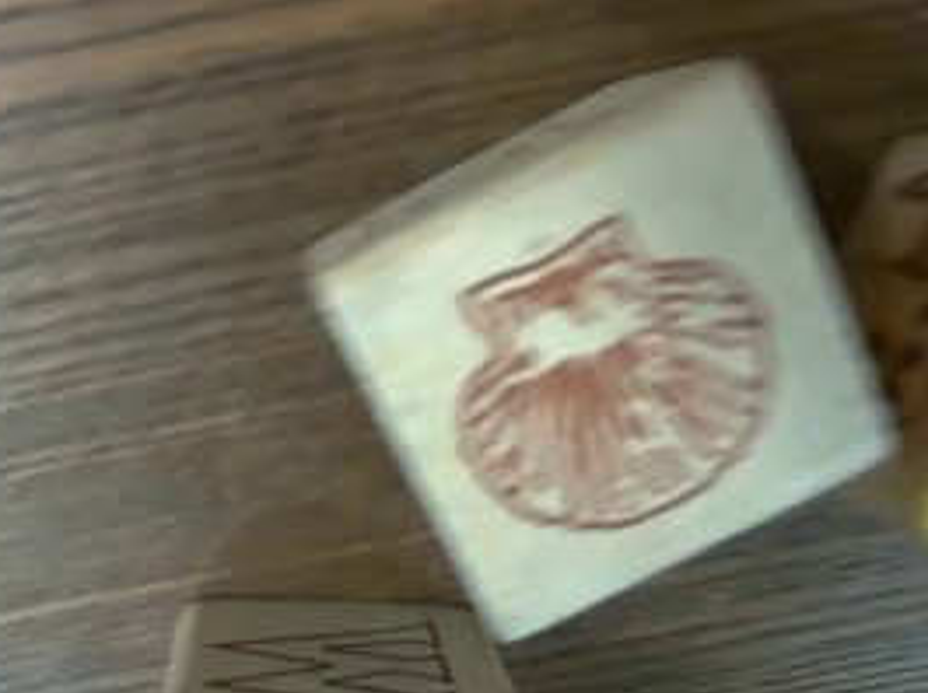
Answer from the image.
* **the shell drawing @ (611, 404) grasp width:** 2.2 centimetres
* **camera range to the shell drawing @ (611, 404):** 7.5 centimetres
